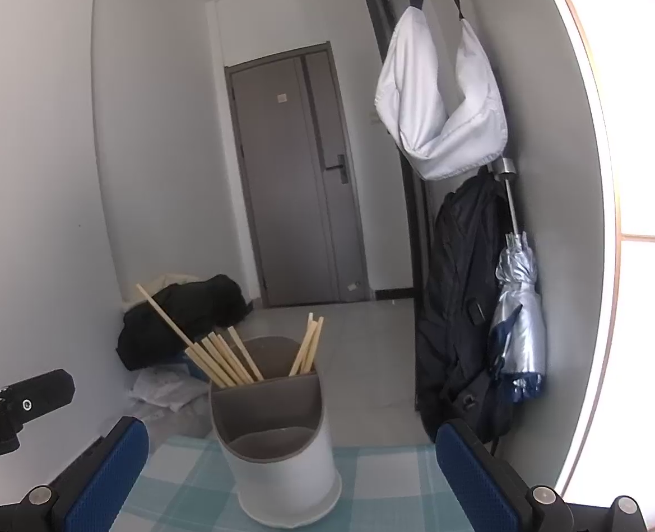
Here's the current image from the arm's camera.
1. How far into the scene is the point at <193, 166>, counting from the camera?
1.97 meters.
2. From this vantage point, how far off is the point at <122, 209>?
1.31 meters.
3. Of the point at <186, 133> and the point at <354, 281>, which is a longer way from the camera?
The point at <354, 281>.
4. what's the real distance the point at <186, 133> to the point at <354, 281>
1.58 meters.
